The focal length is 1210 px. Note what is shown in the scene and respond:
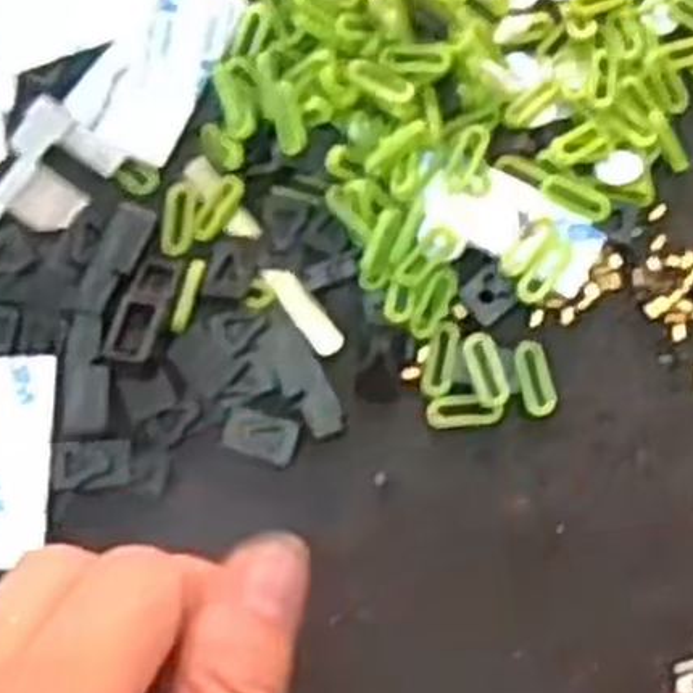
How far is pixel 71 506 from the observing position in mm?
321

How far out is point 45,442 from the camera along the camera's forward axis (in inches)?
12.61

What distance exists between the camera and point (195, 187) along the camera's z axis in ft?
1.090

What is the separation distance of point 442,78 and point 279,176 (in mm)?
52

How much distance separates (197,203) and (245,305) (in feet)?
0.104

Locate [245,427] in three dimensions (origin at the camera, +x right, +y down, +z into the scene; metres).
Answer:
(-0.025, 0.020, 0.323)

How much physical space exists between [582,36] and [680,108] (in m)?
0.034

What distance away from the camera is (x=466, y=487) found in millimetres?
319

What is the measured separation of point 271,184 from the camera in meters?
0.330

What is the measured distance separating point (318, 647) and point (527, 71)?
0.529 feet

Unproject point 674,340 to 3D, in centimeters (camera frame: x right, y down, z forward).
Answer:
(8.7, -0.1, 31.8)

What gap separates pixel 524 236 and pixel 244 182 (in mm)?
76

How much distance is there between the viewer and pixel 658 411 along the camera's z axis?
31.6cm

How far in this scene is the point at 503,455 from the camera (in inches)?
12.54

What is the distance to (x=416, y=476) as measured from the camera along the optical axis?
32.1cm

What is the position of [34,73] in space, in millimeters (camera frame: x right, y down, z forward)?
(-82, -73, 326)

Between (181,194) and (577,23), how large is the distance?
0.387 feet

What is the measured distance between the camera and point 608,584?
1.025 feet
